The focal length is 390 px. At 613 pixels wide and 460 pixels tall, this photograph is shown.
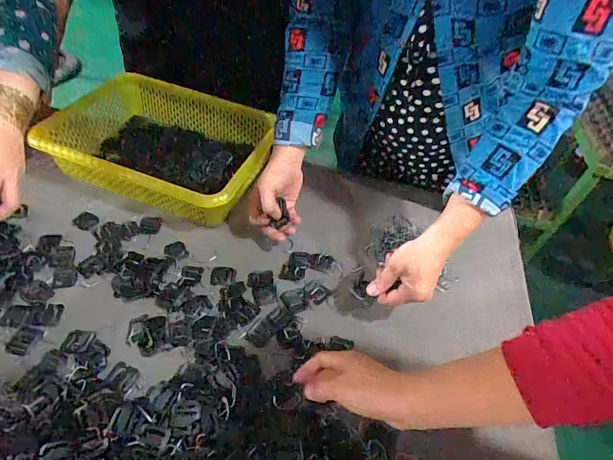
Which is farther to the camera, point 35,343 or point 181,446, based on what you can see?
point 35,343

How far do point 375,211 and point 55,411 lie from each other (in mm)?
536

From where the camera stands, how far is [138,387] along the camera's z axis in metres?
0.455

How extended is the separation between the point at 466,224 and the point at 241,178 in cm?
36.7

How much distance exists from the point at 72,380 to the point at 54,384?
0.061 feet

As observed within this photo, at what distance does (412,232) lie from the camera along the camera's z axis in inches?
26.63

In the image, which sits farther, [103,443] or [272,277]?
[272,277]

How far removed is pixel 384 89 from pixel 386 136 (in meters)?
0.093

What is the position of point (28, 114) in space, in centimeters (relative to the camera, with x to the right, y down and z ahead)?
(-39.7, -16.5, 55.3)

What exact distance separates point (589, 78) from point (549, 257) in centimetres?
108.4

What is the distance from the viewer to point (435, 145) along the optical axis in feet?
2.161

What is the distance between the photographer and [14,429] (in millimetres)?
409

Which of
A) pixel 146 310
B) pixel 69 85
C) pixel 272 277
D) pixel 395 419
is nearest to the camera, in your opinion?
pixel 395 419

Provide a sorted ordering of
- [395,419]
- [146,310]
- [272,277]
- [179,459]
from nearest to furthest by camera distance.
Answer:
[395,419] → [179,459] → [146,310] → [272,277]

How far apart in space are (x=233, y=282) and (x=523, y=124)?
425 millimetres

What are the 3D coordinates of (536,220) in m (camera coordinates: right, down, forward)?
(0.777, -0.031, 1.309)

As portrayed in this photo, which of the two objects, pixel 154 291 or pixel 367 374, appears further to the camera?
pixel 154 291

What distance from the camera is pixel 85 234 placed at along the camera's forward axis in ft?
1.990

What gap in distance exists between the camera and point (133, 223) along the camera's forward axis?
626 mm

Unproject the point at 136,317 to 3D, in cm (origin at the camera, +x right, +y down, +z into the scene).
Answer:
(-22.9, 11.7, 52.1)

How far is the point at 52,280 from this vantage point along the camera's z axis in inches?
21.61

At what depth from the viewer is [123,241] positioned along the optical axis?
1.977 ft

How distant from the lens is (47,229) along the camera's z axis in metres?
0.603
